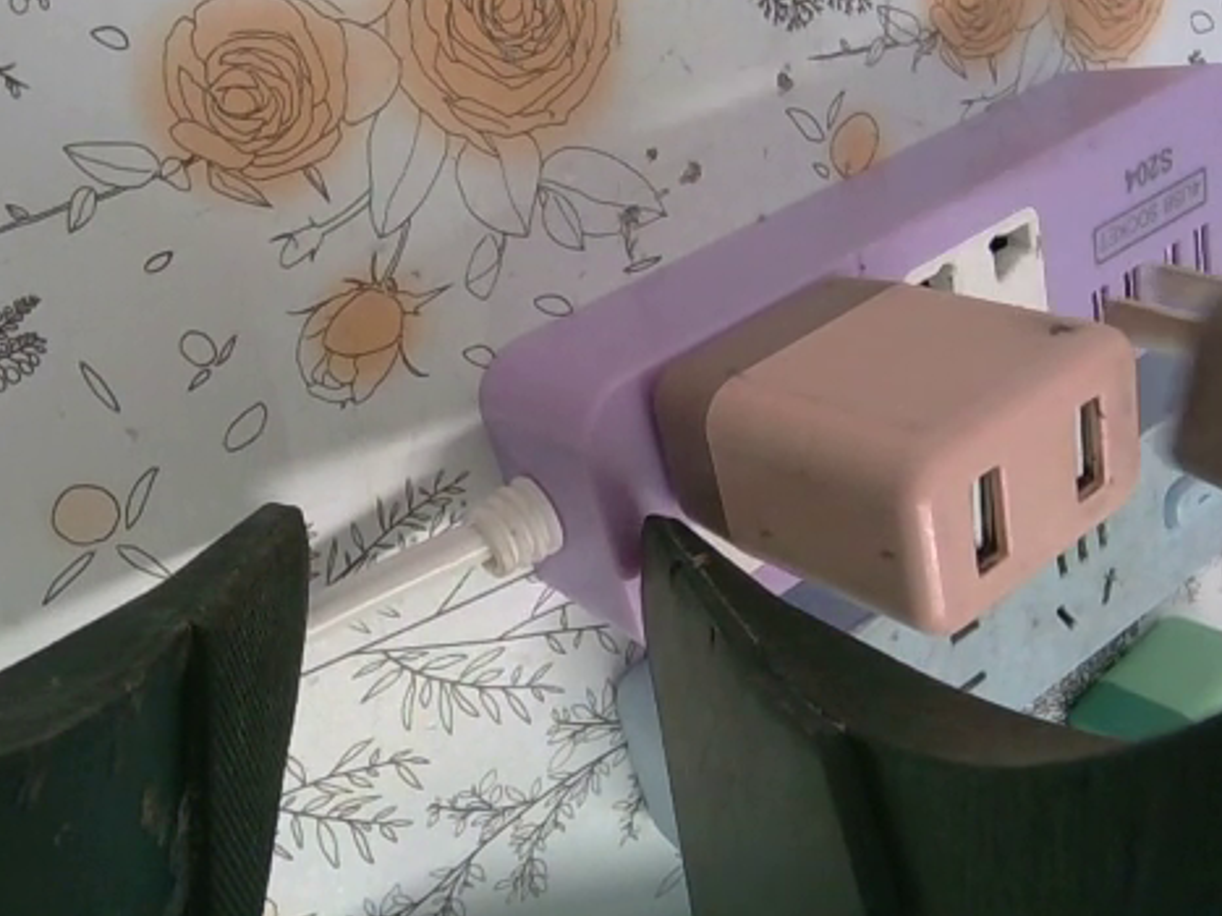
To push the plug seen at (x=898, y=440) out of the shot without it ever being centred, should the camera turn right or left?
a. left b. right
a
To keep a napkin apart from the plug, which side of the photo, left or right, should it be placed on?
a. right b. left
b
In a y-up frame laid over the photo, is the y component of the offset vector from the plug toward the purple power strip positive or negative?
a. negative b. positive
b
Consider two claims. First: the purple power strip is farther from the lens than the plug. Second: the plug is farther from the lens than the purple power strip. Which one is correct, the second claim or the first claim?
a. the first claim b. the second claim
a
